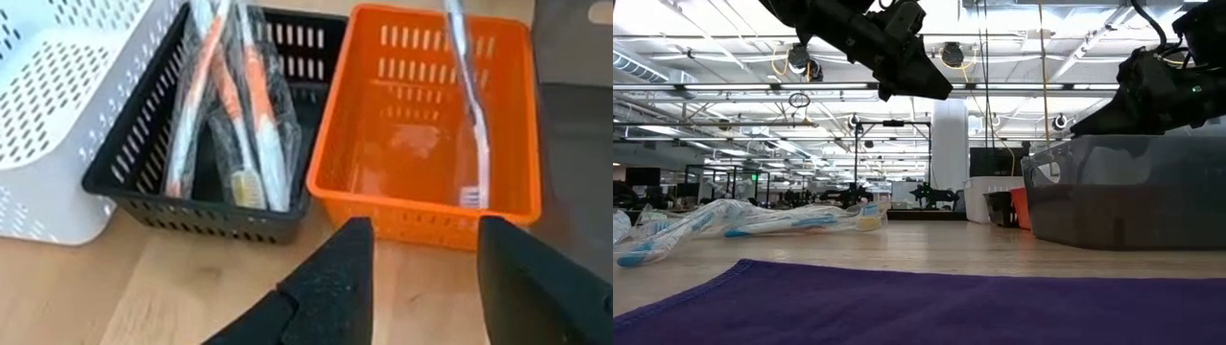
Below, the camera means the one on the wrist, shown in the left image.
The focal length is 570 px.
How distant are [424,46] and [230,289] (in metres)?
0.195

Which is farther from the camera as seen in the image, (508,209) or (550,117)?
(550,117)

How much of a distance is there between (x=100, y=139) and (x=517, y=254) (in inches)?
10.10

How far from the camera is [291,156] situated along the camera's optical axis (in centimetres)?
33.3

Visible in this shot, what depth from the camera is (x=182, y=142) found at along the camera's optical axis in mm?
329

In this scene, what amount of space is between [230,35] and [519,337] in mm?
294

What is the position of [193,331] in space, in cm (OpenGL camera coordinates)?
(-5.5, -7.9, -29.7)

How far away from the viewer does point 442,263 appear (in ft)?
1.009

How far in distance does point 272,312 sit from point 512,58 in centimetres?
31.7

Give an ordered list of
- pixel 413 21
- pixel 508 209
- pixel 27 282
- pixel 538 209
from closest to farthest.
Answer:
pixel 538 209, pixel 508 209, pixel 27 282, pixel 413 21

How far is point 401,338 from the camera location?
0.285 meters

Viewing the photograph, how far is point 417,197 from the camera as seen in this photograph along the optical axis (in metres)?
0.335

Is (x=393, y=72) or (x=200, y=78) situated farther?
(x=393, y=72)

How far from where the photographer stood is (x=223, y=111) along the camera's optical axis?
34.1 cm

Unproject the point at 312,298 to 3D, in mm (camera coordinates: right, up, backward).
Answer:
(1, -16, -74)

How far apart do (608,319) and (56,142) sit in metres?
0.253

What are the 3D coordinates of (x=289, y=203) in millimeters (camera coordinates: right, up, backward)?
(-8, -18, -330)

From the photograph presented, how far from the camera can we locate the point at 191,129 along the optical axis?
0.331 m

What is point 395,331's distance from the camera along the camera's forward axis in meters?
0.288

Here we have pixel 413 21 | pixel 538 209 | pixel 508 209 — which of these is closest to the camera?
pixel 538 209

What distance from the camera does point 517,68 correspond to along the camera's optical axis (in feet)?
1.095

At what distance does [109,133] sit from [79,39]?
0.537 feet
